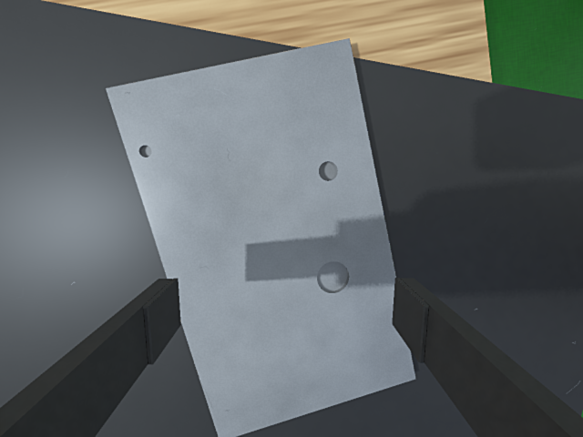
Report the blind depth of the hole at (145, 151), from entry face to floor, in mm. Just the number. 3
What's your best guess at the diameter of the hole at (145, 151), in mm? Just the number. 6
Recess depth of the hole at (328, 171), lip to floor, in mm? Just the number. 6
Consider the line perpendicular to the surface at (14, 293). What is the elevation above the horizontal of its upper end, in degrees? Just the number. 90
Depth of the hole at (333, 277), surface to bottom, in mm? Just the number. 3
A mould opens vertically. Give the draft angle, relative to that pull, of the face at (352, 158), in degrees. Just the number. 90
